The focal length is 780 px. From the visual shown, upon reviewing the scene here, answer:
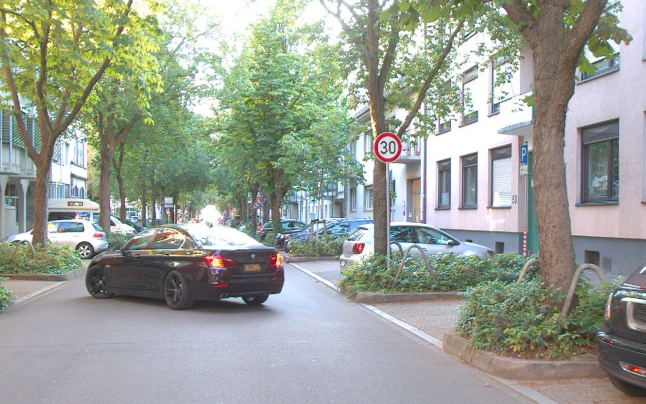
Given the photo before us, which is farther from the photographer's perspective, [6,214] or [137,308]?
[6,214]

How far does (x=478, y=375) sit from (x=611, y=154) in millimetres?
12868

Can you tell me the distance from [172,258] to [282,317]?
2384 mm

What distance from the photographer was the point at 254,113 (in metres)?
42.4

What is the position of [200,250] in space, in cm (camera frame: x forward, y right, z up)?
(1319, -207, -77)

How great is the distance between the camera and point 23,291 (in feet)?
55.7

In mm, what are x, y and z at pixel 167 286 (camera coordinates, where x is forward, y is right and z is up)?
(13629, -2713, -1407)

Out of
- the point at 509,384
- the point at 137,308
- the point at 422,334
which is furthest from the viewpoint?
the point at 137,308

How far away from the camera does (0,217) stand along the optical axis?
39.0 meters

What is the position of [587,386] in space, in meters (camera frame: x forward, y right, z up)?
(7.33, 2.48, -1.65)

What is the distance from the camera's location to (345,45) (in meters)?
17.3

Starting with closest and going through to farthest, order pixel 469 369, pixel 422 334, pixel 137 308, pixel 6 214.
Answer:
1. pixel 469 369
2. pixel 422 334
3. pixel 137 308
4. pixel 6 214

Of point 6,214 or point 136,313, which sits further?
point 6,214

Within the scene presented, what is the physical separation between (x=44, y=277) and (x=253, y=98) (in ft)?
69.5

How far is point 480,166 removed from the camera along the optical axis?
28.1m

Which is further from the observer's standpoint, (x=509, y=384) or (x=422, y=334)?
(x=422, y=334)

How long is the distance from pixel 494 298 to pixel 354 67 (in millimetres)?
9473

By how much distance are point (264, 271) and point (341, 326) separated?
7.40ft

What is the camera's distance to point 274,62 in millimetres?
39929

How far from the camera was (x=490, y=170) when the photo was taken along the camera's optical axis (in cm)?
2723

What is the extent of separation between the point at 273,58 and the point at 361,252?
77.8 ft

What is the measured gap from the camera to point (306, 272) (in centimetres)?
2358

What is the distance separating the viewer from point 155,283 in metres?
14.2
